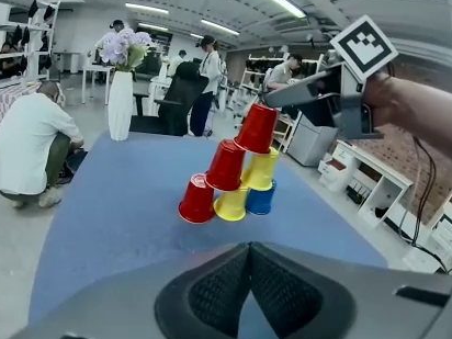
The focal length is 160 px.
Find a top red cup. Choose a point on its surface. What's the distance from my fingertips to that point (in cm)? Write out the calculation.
Where the fingertips would meet: at (259, 239), depth ≈ 11.0 cm
Top red cup: at (259, 127), depth ≈ 27.8 cm
Ahead = object depth − fingertip depth = 27.8 − 11.0 = 16.8 cm
Right of the fingertips ≈ 1.1 cm
Down from the fingertips ≈ -11.5 cm
Total distance = √(ahead² + right² + down²) = √(16.8² + 1.1² + (-11.5)²) = 20.4 cm
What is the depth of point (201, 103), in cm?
242.8
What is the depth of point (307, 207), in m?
0.469
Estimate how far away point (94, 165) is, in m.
0.322
